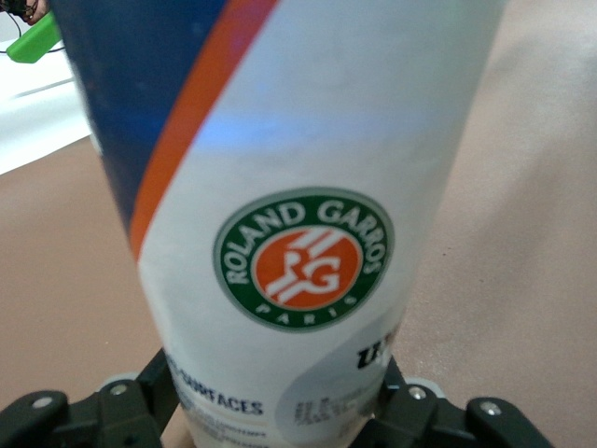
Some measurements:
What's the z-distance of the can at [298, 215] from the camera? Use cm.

6.1 cm

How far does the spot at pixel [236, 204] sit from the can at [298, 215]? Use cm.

1.0 cm

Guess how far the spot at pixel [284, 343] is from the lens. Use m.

0.077 m

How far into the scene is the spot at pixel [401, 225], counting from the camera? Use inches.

2.8 in

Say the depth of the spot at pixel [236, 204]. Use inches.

2.3 in

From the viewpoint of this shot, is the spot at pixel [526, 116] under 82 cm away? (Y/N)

Y

